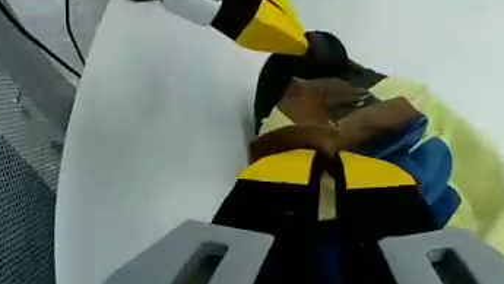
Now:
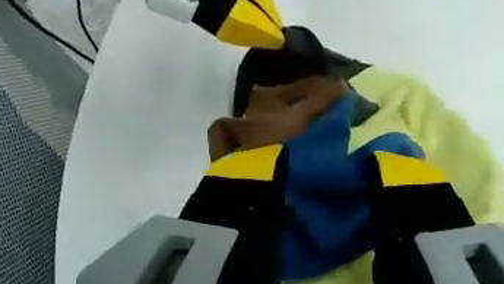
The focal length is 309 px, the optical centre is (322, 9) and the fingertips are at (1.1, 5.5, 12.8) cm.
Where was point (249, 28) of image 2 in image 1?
[272, 32]
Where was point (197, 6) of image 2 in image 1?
[220, 6]
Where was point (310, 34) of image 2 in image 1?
[335, 39]
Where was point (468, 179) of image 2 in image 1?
[482, 181]
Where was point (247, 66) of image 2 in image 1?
[268, 73]
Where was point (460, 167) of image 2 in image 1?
[474, 170]
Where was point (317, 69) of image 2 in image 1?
[343, 76]
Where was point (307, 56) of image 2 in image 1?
[332, 63]
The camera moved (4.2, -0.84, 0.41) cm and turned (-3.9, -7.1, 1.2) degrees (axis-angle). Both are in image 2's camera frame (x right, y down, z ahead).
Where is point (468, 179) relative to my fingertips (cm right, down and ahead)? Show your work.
Same point in image 1: (482, 181)
Lens distortion: too large to triangulate
Depth: about 16.6 cm
Right of the camera: about 9.7 cm
Down from the camera: about 11.3 cm
From the fingertips = (right, down, depth) - fingertips = (9.7, 11.3, 16.6) - (1.1, 5.5, 12.8) = (8.6, 5.8, 3.8) cm
Between the fingers? no
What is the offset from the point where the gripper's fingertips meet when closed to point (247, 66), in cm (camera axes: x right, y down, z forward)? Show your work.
Same point in image 1: (268, 73)
Lens distortion: small
Corrected for the turn = (268, 73) rotated by (3.9, 7.1, -1.2) degrees = (308, 51)
Parallax in x = 308 - 247 = 61 px
Pixels from centre = 308 - 322 = -14 px
Depth = (focal length * move right - pixels from centre * move ahead) / parallax = (309 * 4.2 - (-14) * 0.41) / 61 = (1297.8 - (-5.74)) / 61 = 1303.54 / 61 = 21.4 cm
Right of the camera: about -5.4 cm
Down from the camera: about 4.1 cm
From the fingertips = (right, down, depth) - fingertips = (-5.4, 4.1, 21.4) - (1.1, 5.5, 12.8) = (-6.5, -1.4, 8.6) cm
Between the fingers? no
